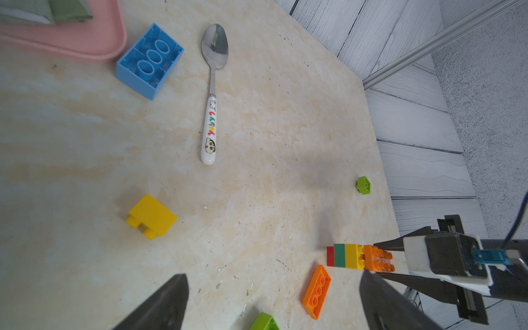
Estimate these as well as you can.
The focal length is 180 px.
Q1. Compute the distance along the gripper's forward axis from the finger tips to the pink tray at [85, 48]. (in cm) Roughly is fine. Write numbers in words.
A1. twelve centimetres

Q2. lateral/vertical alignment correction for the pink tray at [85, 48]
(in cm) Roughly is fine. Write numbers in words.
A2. sixteen centimetres left, then eleven centimetres up

